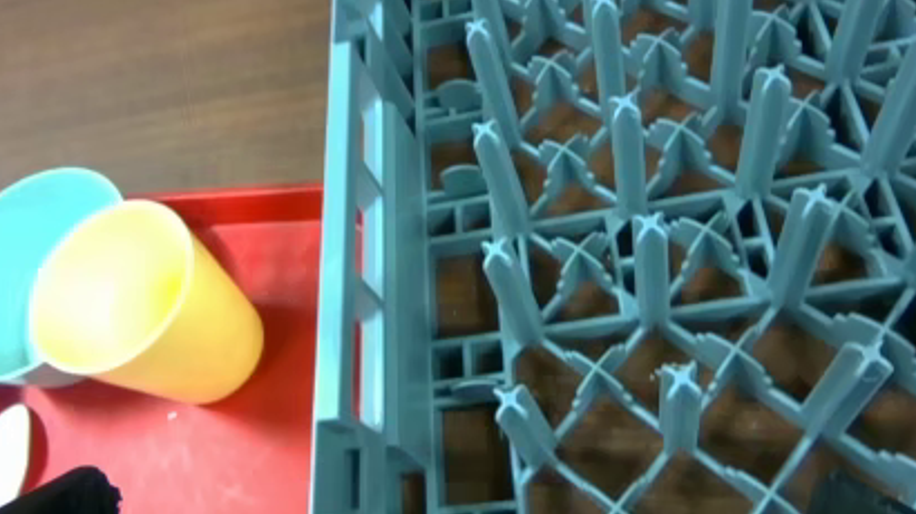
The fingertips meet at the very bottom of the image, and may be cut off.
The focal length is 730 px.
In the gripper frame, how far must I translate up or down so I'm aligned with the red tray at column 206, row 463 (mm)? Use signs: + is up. -167
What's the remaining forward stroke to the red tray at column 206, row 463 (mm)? 194
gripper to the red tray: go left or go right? left
